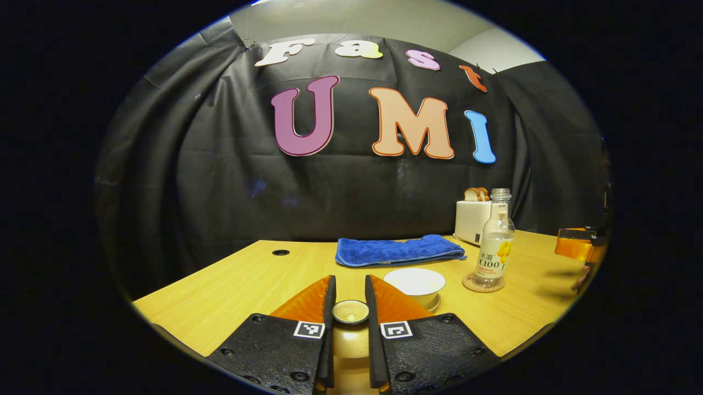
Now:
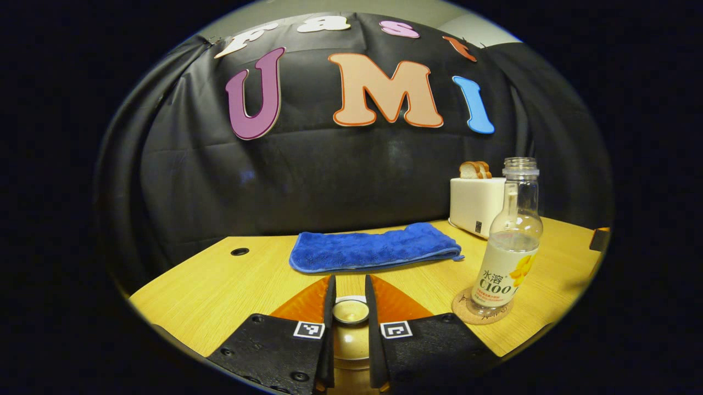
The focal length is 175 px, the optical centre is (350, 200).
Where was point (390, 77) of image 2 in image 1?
[416, 113]
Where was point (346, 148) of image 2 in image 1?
[379, 172]
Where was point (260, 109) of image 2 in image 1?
[311, 132]
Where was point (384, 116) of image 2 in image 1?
[410, 149]
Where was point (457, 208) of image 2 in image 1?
[461, 224]
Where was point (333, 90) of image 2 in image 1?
[372, 123]
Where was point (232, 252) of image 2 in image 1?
[273, 252]
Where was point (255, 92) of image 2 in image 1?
[303, 113]
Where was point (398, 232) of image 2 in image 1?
[416, 241]
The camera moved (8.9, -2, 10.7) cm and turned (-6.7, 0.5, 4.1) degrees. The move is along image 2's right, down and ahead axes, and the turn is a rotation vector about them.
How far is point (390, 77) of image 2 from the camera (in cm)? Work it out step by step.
In image 1: (416, 113)
Lens distortion: too large to triangulate
Depth by eye ≈ 37.7 cm
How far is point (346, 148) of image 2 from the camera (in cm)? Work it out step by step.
In image 1: (379, 172)
Lens distortion: too large to triangulate
Depth by eye ≈ 43.6 cm
